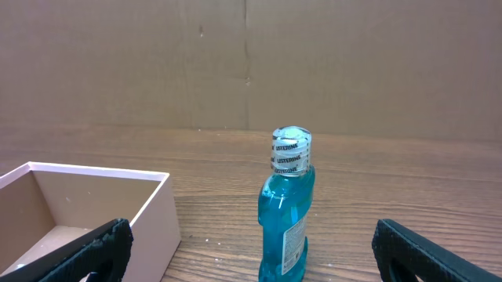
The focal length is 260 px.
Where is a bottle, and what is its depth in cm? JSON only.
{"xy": [286, 207], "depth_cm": 19.7}
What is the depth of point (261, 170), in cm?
47.5
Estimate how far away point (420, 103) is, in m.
0.546
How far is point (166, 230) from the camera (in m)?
0.283
